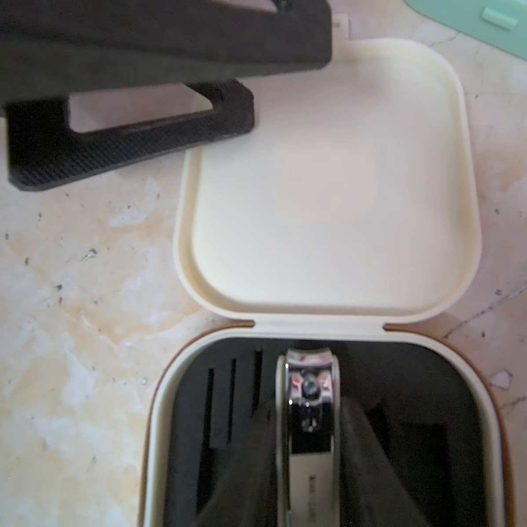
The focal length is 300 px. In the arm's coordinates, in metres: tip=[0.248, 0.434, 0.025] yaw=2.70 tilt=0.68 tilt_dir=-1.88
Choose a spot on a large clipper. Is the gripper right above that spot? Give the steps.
Large clipper: pixel (308, 424)
Spot straight below the gripper: (303, 429)
Offset right in the picture ≈ 0.002 m
Offset up in the picture ≈ 0.003 m
Picture right, in the arm's axes = (cos(yaw), sin(yaw)) = (cos(2.70), sin(2.70)) = (-0.904, 0.427)
Picture up, in the arm's axes = (-sin(yaw), cos(yaw)) = (-0.427, -0.904)
Move = offset right × picture right + offset up × picture up = 0.002 × (-0.904, 0.427) + 0.003 × (-0.427, -0.904) = (-0.003, -0.002) m
Goal = tip + move = (0.248, 0.434) + (-0.003, -0.002) = (0.245, 0.432) m
Length of the move = √((-0.003)² + (-0.002)²) = 0.004 m
Lined up (within 0.02 m)? 0.004 < 0.02, so yes
